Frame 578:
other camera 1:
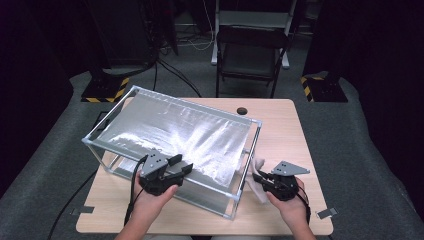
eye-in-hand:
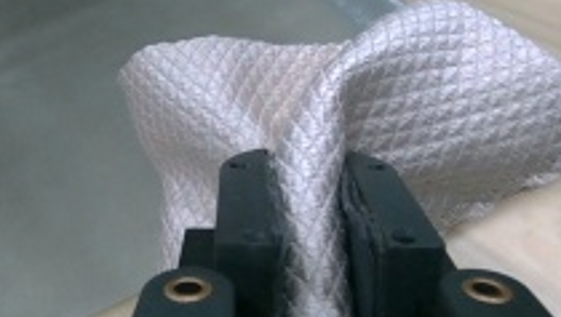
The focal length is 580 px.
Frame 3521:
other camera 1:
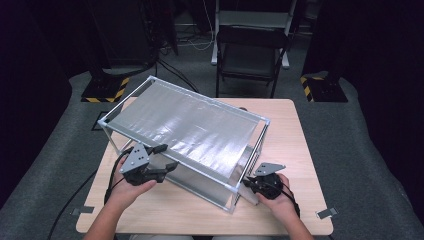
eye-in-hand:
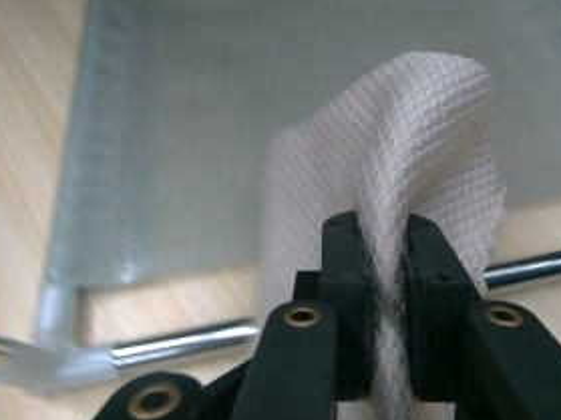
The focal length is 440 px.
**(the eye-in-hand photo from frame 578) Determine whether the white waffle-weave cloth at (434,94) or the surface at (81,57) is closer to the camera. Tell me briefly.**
The white waffle-weave cloth at (434,94) is in front.

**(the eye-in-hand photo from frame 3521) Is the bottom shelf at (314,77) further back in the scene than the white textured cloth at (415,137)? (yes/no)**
yes

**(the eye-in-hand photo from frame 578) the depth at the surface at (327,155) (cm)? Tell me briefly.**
Depth: 10.6 cm.

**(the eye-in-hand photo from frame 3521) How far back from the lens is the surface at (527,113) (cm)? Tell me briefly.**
18.0 cm or so.

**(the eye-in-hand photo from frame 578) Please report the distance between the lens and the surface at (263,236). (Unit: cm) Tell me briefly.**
It's roughly 7.8 cm from the lens.

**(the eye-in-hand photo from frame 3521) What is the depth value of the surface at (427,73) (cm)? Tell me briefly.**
Estimated at 10.1 cm.

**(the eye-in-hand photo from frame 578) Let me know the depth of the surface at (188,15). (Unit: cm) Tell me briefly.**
It's about 31.5 cm away.

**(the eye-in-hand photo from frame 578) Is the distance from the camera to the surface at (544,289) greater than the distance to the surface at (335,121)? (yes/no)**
yes

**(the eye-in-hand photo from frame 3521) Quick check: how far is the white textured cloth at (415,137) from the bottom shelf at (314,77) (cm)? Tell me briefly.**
About 12.3 cm, straight-line.

